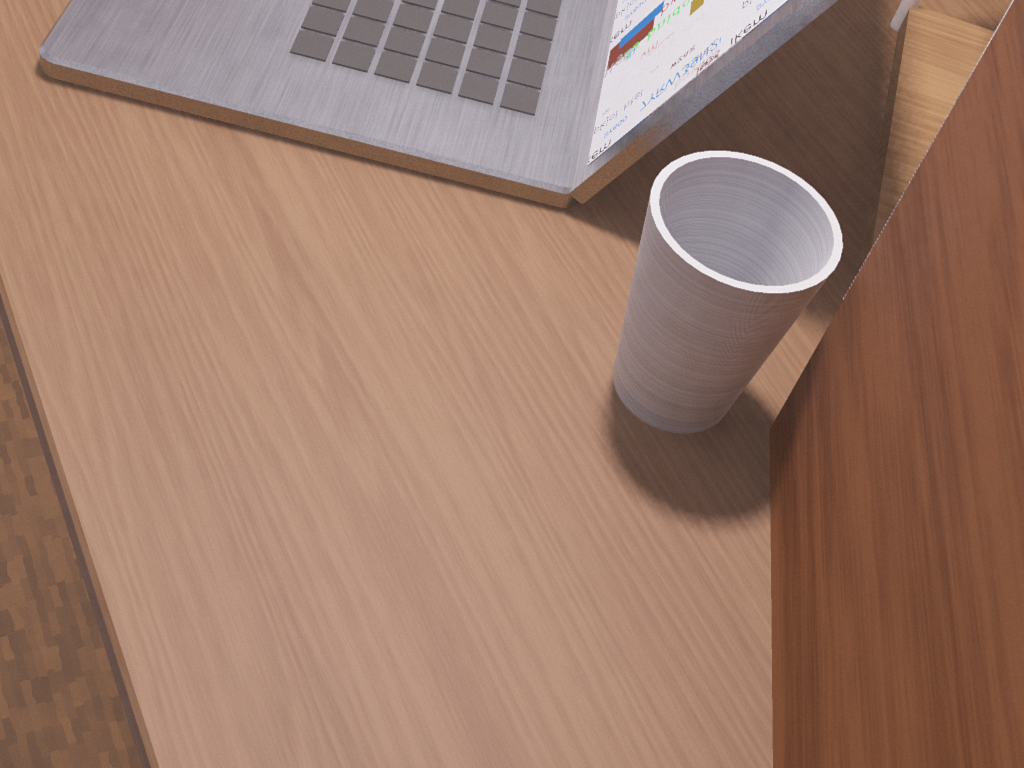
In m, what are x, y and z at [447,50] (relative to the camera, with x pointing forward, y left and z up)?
(0.601, 0.029, 0.152)

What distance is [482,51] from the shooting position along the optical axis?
606 mm

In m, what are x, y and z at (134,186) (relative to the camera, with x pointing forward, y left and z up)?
(0.529, 0.151, 0.079)

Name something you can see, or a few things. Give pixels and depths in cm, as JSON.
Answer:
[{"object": "cup", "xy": [706, 313], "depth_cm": 44.1}]

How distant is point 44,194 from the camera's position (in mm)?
517

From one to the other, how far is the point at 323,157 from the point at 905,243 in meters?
0.26

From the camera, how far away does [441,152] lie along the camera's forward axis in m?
0.56

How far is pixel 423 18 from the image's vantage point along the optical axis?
61.3cm

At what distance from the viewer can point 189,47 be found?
57.0cm

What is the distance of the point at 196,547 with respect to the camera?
0.43m

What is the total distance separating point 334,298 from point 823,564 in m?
0.21

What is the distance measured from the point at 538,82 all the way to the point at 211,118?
0.15 meters

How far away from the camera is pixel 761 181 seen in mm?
472

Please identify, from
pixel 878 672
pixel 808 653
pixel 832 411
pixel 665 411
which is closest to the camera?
pixel 878 672

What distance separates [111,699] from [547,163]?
3.084ft

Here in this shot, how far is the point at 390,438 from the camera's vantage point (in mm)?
476

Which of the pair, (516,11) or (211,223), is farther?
(516,11)

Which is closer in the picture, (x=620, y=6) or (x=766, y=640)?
(x=766, y=640)
